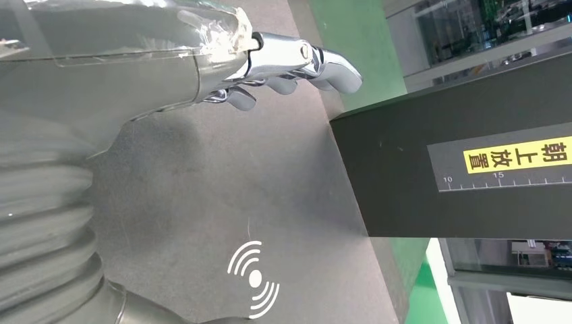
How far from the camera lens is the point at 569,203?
8.26 inches

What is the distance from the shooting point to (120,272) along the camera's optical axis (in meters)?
0.137

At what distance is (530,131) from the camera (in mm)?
208

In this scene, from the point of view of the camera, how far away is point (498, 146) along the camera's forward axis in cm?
22.3

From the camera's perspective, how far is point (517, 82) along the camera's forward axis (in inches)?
7.96

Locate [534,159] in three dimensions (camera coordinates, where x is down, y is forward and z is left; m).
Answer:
(-0.003, 0.212, -0.184)

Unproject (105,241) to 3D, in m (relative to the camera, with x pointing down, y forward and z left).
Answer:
(0.036, 0.134, 0.084)

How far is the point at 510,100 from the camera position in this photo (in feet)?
0.682

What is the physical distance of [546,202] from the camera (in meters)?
0.218

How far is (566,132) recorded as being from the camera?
0.196 m

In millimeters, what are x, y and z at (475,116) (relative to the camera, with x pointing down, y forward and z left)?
(-37, 225, -148)

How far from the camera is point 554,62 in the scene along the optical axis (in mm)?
187
